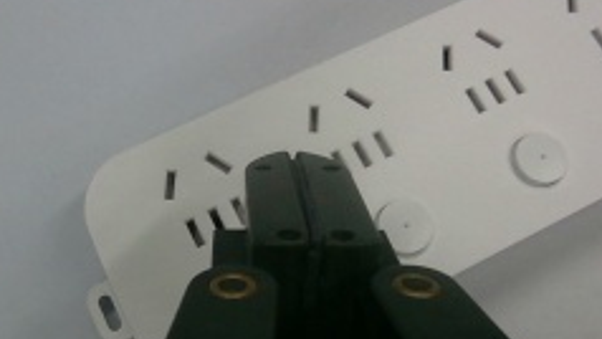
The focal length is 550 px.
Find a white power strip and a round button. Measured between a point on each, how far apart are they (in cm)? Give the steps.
White power strip: at (491, 117), depth ≈ 14.7 cm
Round button: at (540, 160), depth ≈ 14.3 cm
Difference in the image plane ≈ 1.6 cm
Depth difference = 14.7 - 14.3 = 0.4 cm
Total distance = √(difference in the image plane² + depth difference²) = √(1.6² + 0.4²) = 1.6 cm
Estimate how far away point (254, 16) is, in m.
0.188
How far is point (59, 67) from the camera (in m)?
0.183
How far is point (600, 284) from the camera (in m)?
0.168
